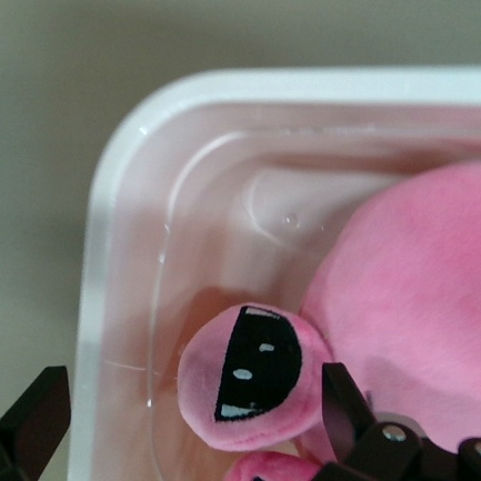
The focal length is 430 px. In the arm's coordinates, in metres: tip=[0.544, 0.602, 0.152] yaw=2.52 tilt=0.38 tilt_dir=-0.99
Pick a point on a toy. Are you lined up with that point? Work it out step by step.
Toy: pixel (467, 302)
Spot straight below the gripper: (220, 353)
Error right in the picture ≈ 0.102 m
Error up in the picture ≈ 0.021 m
Picture right, in the arm's axes = (cos(yaw), sin(yaw)) = (cos(2.52), sin(2.52)) = (-0.813, 0.582)
Picture up, in the arm's axes = (-sin(yaw), cos(yaw)) = (-0.582, -0.813)
Move = error right × picture right + error up × picture up = 0.102 × (-0.813, 0.582) + 0.021 × (-0.582, -0.813) = (-0.095, 0.042) m
New position = tip + move = (0.544, 0.602) + (-0.095, 0.042) = (0.449, 0.644) m
Length of the move = √((-0.095)² + 0.042²) = 0.104 m
Lined up (within 0.02 m)? 0.104 ≥ 0.02, so no
